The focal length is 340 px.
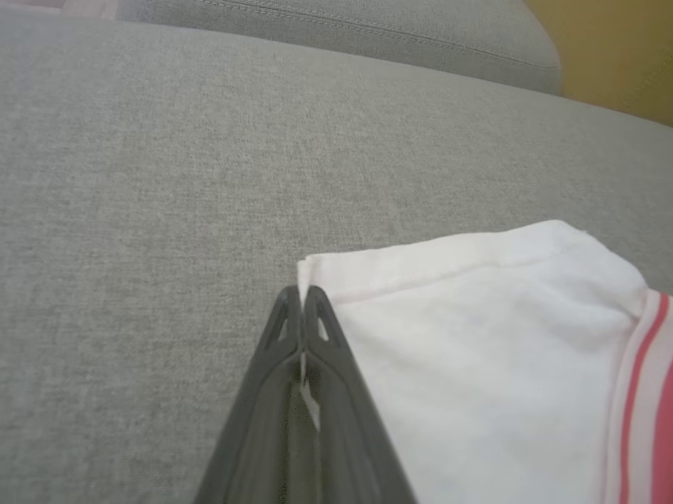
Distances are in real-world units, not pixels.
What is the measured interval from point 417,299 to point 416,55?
359mm

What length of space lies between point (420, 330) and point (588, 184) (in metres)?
0.158

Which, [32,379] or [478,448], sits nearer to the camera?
[32,379]

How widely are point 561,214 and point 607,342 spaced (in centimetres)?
7.1

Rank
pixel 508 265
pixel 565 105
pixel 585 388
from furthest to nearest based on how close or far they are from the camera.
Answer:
pixel 565 105
pixel 508 265
pixel 585 388

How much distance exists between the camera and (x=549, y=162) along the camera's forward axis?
0.207 metres

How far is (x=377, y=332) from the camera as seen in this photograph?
110mm

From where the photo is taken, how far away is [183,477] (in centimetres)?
7.5

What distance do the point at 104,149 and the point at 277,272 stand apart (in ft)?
0.273

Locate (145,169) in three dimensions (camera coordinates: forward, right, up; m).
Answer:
(0.122, -0.071, 0.031)

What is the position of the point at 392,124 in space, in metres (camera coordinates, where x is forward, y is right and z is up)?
(0.184, 0.029, 0.066)

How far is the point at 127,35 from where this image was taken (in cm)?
17.5

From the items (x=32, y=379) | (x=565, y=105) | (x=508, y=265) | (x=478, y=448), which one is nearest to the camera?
(x=32, y=379)

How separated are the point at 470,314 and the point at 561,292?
1.67 inches

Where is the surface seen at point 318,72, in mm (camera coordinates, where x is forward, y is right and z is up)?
(202, -11, 105)

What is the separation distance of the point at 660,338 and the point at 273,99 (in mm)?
189

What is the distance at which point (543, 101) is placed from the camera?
0.267 m

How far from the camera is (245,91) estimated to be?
16.9cm

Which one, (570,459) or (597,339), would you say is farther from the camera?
(597,339)

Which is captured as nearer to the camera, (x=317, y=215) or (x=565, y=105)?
(x=317, y=215)

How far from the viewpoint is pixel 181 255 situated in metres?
0.106

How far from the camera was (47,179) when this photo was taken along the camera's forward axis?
0.108 meters

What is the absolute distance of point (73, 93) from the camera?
0.445ft
